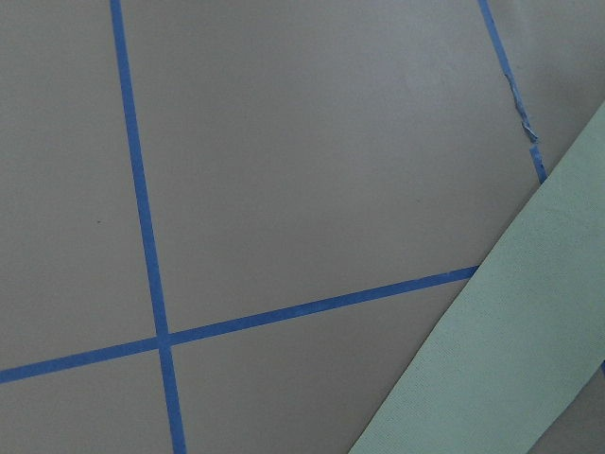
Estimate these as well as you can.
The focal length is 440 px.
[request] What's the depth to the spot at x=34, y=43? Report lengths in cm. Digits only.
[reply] 41.7
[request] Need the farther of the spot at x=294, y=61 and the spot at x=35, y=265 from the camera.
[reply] spot at x=294, y=61
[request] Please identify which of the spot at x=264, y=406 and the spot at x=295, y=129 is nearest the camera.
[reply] spot at x=264, y=406
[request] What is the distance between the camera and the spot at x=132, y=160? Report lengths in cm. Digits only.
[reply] 40.4
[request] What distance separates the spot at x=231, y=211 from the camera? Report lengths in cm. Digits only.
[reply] 40.7
